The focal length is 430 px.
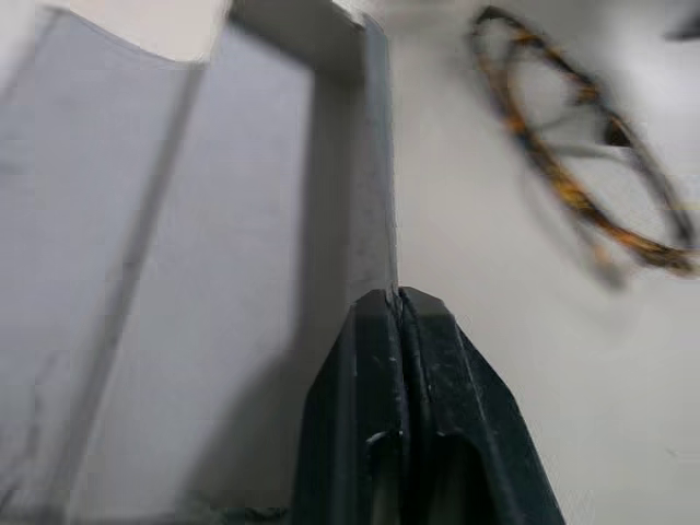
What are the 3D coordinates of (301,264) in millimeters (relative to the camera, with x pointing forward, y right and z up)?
(117, -13, 0)

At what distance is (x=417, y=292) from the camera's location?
0.296ft

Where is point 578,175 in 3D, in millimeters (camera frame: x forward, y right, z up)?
(156, 82, 33)

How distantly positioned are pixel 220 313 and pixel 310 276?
0.084ft

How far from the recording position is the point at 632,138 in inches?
6.56

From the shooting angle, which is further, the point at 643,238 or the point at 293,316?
the point at 643,238

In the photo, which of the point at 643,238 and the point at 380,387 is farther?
the point at 643,238

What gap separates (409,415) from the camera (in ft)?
0.21

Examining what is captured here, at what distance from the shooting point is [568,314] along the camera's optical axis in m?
0.13

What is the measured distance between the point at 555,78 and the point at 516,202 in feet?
0.23

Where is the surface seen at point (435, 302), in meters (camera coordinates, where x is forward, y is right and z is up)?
(0.084, 0.016, -0.007)

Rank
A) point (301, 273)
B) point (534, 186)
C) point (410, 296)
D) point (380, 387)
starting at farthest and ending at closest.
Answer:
point (534, 186) → point (301, 273) → point (410, 296) → point (380, 387)

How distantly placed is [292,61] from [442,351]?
13.9 cm

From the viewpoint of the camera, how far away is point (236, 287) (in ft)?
0.35

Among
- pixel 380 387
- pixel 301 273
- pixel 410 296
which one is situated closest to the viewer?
pixel 380 387

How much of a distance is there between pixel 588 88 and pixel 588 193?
56 millimetres

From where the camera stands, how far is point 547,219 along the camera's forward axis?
0.15 metres

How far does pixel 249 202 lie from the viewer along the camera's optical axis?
12.3 cm

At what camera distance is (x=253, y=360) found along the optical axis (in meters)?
0.10

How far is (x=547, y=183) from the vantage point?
0.15 meters

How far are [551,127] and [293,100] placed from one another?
0.324 ft

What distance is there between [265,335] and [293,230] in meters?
0.03

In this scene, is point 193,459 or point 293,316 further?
point 293,316
